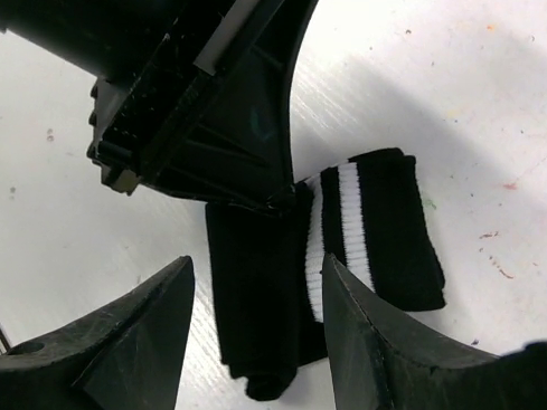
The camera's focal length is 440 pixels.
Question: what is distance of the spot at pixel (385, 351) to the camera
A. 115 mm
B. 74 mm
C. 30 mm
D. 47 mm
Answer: B

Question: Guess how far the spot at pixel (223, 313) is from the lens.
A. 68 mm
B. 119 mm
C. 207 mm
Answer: C

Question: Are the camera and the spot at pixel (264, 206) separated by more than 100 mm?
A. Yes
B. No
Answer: A

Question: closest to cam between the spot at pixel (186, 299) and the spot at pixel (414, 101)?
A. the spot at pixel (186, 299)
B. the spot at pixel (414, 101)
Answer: A

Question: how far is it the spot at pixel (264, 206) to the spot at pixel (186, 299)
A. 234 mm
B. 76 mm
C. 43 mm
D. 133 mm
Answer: B

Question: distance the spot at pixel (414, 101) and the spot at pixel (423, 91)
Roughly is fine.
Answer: 8 mm.

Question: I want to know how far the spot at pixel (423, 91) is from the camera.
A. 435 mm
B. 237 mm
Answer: B

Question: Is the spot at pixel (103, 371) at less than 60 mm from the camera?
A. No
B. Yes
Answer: A

